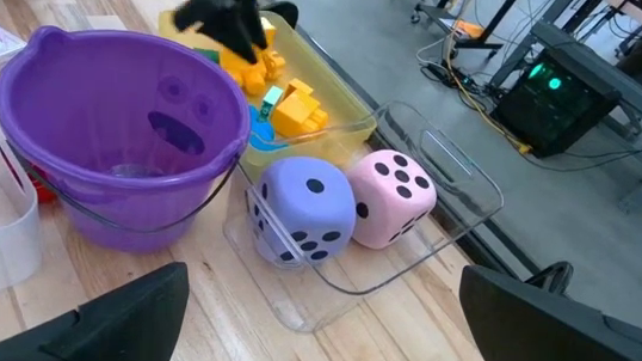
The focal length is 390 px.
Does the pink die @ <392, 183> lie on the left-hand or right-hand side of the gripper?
right

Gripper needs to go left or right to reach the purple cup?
left

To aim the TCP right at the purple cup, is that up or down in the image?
up

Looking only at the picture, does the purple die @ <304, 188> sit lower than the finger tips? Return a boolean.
false

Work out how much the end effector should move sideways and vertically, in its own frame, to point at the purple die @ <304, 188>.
right: 0.1 in, down: 1.8 in

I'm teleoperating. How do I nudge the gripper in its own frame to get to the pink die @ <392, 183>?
right: 3.6 in, down: 2.1 in, forward: 11.0 in

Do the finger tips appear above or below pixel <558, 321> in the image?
above

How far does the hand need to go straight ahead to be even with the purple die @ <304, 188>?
~9.2 in

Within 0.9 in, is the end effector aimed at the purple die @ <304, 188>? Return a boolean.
false

